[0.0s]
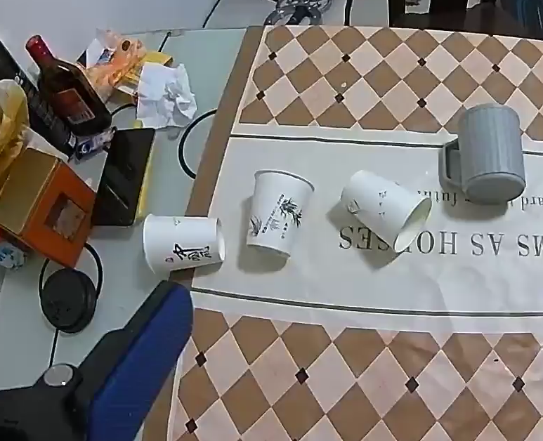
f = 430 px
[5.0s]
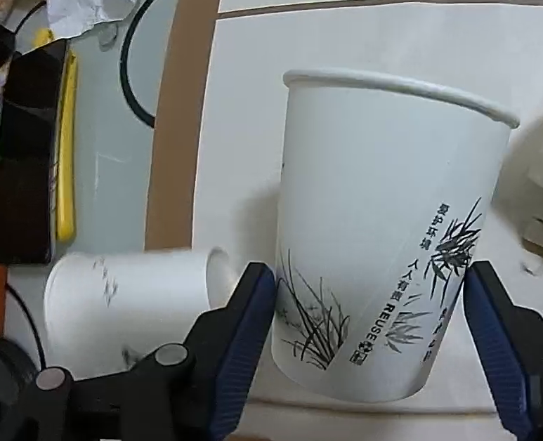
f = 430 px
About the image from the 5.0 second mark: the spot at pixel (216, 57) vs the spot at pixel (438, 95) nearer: the spot at pixel (438, 95)
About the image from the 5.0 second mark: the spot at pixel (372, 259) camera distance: 10cm
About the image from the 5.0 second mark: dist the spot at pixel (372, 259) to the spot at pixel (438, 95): 4cm
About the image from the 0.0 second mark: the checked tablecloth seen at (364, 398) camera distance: 43cm
